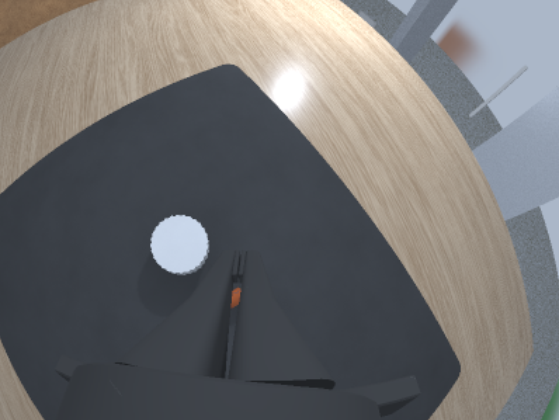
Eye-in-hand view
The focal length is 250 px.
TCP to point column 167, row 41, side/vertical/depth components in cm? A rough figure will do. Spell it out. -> fourteen centimetres to the left; fourteen centimetres up; thirty-one centimetres forward
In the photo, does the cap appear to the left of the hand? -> yep
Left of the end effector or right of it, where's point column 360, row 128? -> right
